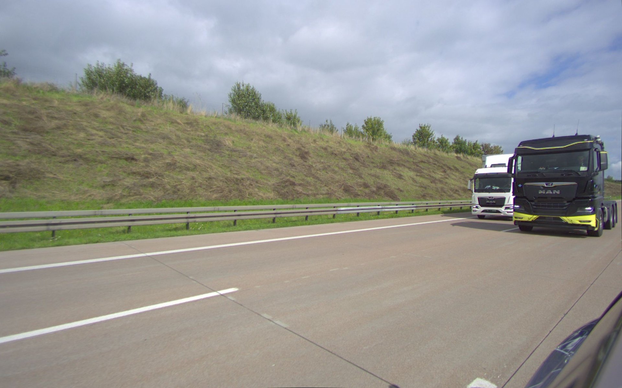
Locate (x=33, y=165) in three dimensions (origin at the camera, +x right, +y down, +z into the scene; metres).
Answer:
(-11.89, -1.06, 13.98)

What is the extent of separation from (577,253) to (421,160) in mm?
37643

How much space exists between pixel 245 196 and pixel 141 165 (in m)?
5.77

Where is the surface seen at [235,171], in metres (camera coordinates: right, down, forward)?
(-4.63, -1.17, 20.86)

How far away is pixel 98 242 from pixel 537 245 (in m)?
12.7

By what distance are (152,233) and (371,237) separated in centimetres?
737

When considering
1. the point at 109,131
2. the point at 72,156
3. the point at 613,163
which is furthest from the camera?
the point at 109,131

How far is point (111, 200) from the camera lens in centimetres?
1418

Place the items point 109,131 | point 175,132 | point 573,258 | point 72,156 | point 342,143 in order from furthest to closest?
point 342,143 → point 175,132 → point 109,131 → point 72,156 → point 573,258

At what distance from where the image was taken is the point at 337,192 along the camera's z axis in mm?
24481

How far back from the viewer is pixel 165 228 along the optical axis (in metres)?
12.1

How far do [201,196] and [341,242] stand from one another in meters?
10.2

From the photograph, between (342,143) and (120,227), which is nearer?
(120,227)

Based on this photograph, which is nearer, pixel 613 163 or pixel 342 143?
pixel 613 163

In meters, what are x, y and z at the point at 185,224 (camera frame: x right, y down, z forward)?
(-4.61, 1.26, 12.25)

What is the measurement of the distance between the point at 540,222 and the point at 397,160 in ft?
91.7

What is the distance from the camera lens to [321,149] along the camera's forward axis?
1229 inches

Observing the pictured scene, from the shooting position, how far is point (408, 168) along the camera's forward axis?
38.5 meters

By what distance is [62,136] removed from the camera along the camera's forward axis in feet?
54.7

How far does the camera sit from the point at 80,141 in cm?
1690

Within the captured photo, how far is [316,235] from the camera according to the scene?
36.5ft

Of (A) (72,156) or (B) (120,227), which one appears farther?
(A) (72,156)

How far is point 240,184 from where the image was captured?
64.6ft
